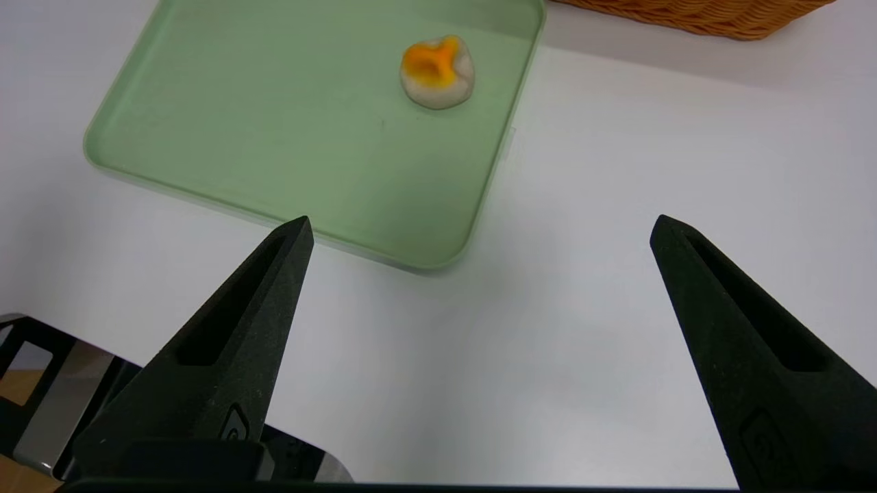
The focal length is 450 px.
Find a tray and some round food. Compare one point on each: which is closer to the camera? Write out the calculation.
Tray: pixel (257, 115), depth ~ 40.4 cm
Round food: pixel (436, 70), depth ~ 34.2 cm
Depths: 34.2 < 40.4
Closer to the camera: round food
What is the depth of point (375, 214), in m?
0.36
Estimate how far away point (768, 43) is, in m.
0.35
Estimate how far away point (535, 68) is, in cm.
37.9
